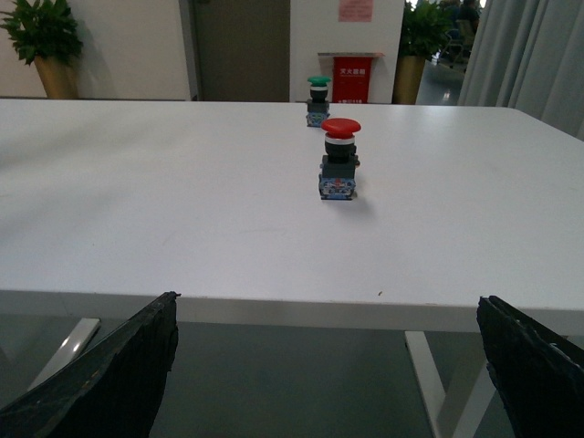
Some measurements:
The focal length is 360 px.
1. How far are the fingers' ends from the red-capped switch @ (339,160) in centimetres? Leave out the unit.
26.9
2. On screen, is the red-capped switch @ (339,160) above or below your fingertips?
above
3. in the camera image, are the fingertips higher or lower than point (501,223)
lower
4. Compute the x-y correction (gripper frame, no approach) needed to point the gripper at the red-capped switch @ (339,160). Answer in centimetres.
right by 3.7, then down by 5.4
